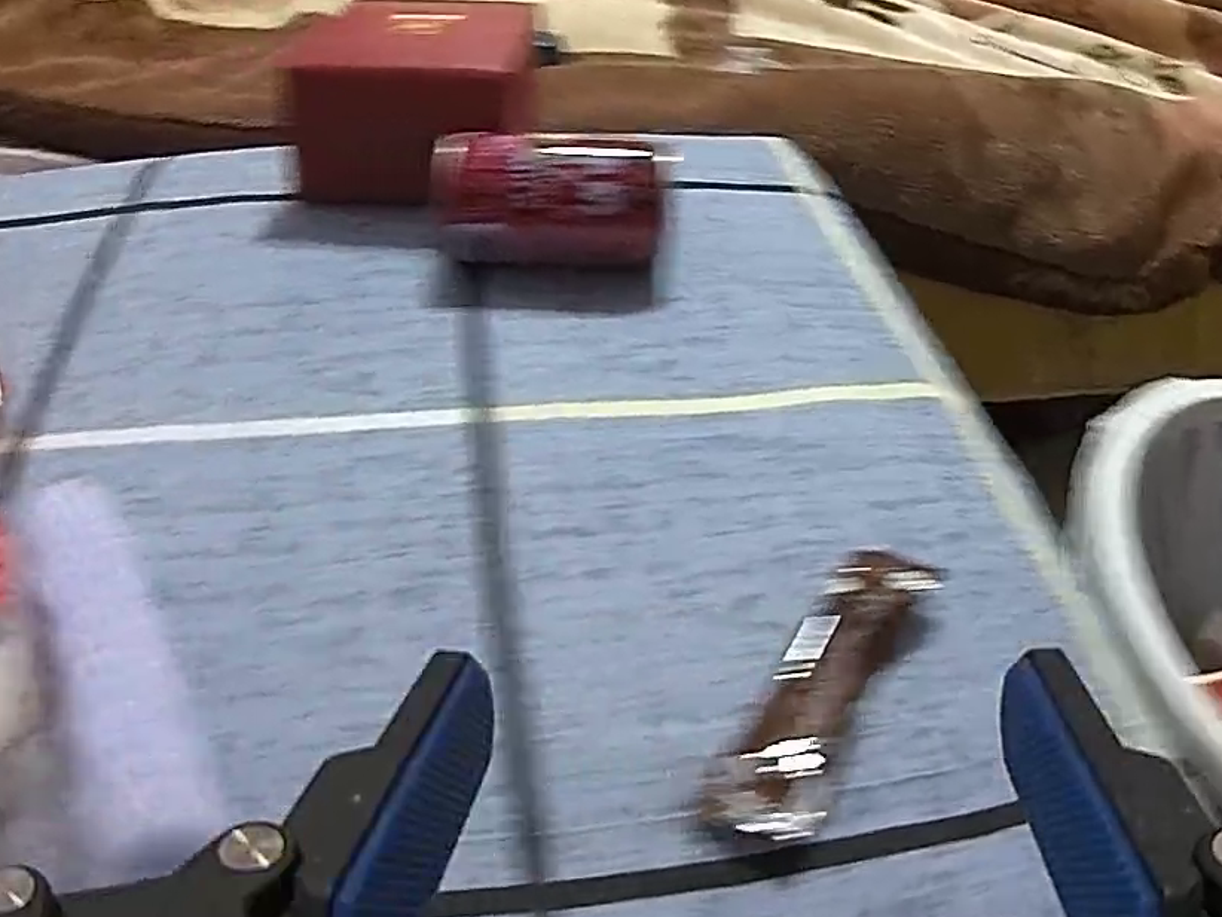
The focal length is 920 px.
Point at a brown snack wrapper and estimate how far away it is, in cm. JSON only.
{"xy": [824, 690], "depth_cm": 21.2}
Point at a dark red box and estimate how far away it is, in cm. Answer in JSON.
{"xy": [408, 115], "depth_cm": 33.2}
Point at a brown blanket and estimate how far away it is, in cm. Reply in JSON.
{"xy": [906, 26], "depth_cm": 87.0}
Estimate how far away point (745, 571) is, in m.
0.246
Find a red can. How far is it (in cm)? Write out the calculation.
Position in the image: (549, 196)
Edges: (430, 198), (665, 204)
Size in pixels = √((665 - 430)² + (204 - 198)²) = 235 px
Real size ≈ 8.5 cm
Depth = focal length · real size / size in pixels = 920 · 8.5 / 235 = 33.3 cm
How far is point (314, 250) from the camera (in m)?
0.329
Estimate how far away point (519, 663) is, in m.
0.213
